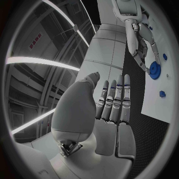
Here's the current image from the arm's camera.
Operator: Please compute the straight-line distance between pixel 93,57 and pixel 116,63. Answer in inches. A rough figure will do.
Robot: 27 in
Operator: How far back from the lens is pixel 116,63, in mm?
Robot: 1181 mm
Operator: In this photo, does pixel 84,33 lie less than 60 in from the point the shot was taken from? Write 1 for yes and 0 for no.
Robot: 0
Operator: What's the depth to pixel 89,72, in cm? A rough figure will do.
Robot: 137 cm
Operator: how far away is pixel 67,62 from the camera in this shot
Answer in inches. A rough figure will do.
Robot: 89 in
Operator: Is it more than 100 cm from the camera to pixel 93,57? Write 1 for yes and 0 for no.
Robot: 1
